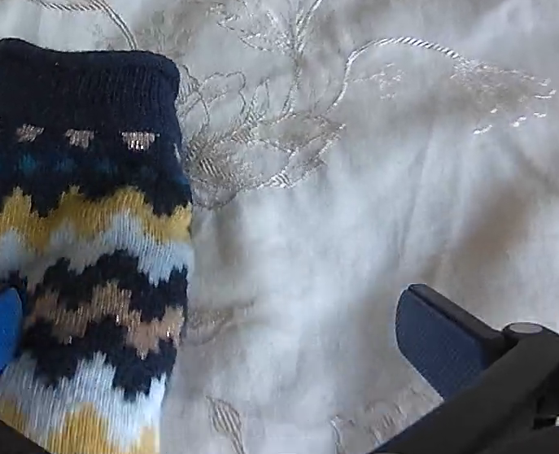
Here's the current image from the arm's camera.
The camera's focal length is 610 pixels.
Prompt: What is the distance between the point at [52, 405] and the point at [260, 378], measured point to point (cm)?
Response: Looks like 6 centimeters.

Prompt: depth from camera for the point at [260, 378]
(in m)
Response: Maybe 0.17 meters.

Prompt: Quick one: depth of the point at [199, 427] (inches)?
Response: Estimated at 7 inches.

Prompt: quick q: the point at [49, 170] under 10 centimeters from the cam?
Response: No

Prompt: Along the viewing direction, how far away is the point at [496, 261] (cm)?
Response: 19 centimeters, roughly.

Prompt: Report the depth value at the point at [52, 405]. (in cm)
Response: The point at [52, 405] sits about 15 centimeters away.

